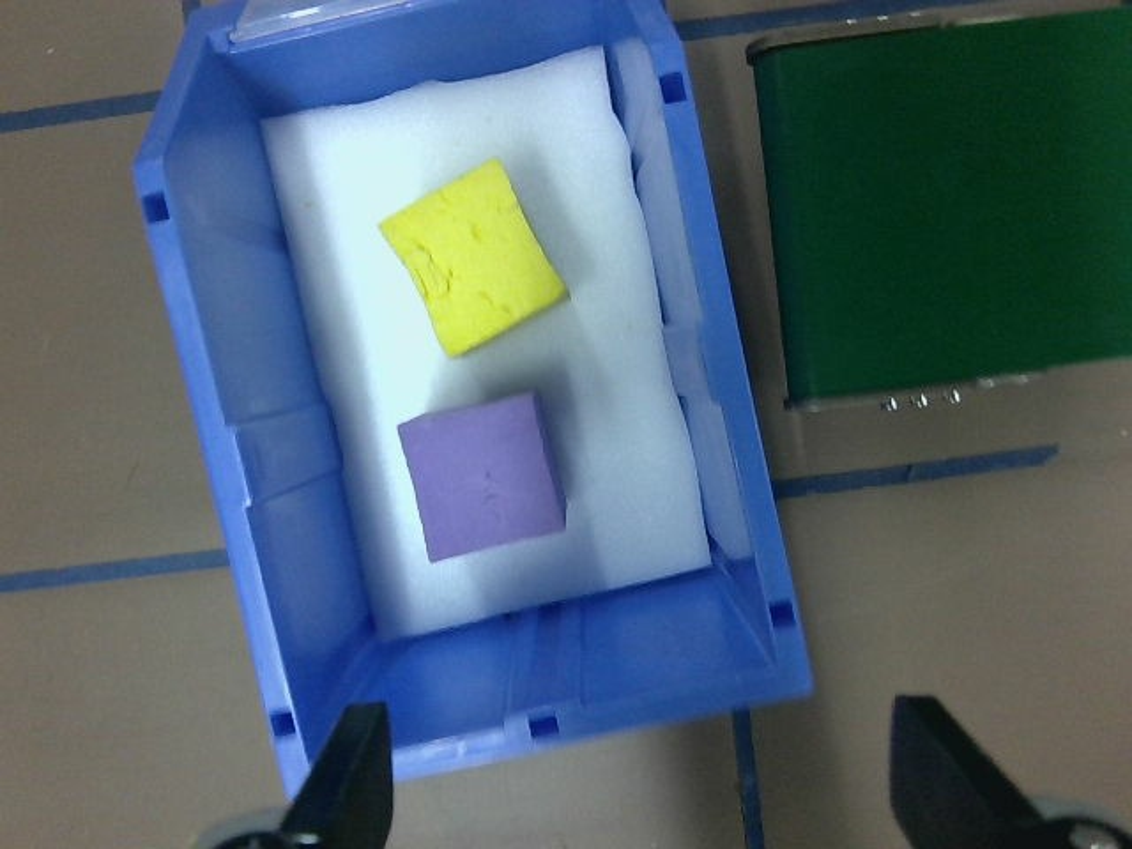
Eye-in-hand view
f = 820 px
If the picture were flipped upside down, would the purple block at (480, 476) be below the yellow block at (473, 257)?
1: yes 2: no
2: no

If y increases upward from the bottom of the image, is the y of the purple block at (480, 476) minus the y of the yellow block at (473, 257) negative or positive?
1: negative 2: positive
1: negative

